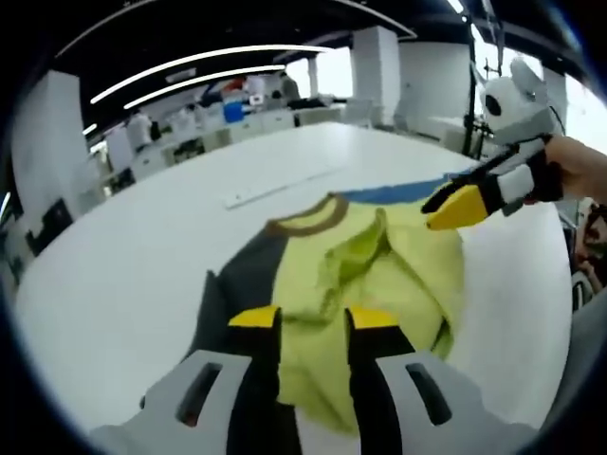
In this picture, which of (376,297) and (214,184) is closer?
(376,297)

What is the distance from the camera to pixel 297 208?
12.87 inches

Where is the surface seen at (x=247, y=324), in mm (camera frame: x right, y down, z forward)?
(-29, 47, 82)

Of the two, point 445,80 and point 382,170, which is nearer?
point 382,170

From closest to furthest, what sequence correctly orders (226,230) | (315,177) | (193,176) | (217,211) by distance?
(226,230)
(217,211)
(315,177)
(193,176)

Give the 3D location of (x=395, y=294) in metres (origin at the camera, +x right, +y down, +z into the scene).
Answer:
(0.068, 0.057, 0.145)

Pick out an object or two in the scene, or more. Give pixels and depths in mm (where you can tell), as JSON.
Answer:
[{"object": "white table", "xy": [123, 275]}, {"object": "short-sleeved shirt", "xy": [409, 275], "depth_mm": 155}]

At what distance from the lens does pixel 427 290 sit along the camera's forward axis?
135mm

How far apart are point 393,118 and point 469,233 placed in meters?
3.62

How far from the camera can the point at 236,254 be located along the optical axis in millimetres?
240

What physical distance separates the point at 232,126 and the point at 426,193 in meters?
2.09

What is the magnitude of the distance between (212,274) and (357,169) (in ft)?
1.24

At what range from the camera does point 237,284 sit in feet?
0.66

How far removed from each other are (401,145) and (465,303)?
604 millimetres

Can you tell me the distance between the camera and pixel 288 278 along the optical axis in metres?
0.21

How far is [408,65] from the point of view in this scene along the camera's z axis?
10.074 feet

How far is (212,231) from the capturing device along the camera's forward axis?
29.1cm

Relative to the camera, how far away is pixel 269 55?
427.6cm
